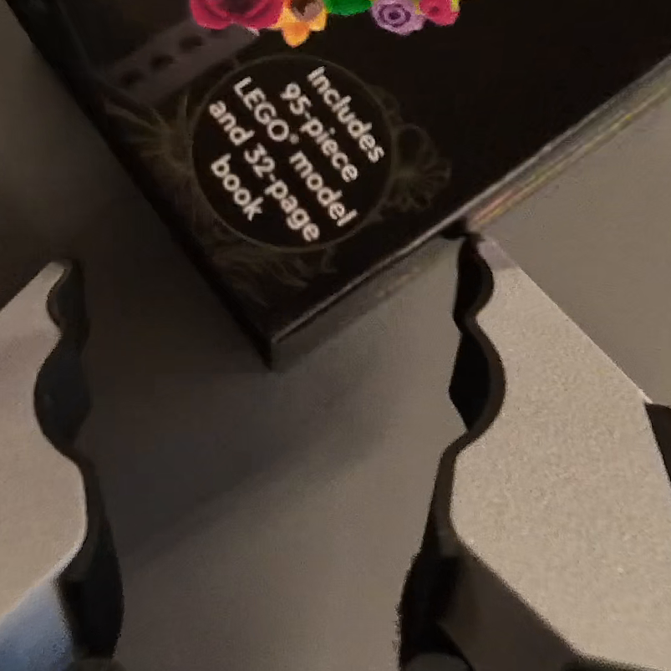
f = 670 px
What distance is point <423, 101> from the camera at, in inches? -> 4.5 inches
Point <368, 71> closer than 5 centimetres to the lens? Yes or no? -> No
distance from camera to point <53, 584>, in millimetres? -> 67 millimetres
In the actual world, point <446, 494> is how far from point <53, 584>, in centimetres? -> 4.4 centimetres
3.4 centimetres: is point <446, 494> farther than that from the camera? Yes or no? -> Yes
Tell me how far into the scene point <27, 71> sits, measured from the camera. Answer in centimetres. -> 16.7 centimetres
